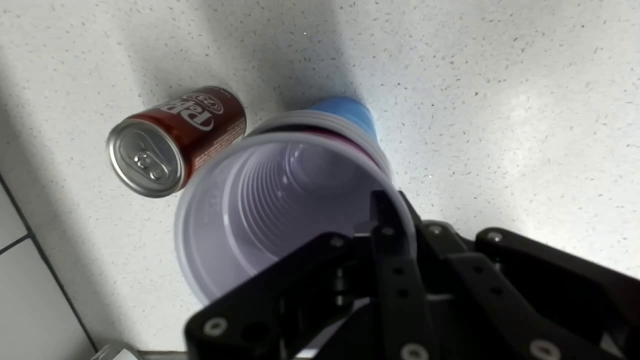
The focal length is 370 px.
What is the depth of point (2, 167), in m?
0.41
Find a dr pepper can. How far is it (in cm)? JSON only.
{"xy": [163, 141], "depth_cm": 23.0}
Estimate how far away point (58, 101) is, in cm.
36.2
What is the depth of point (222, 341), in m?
0.08
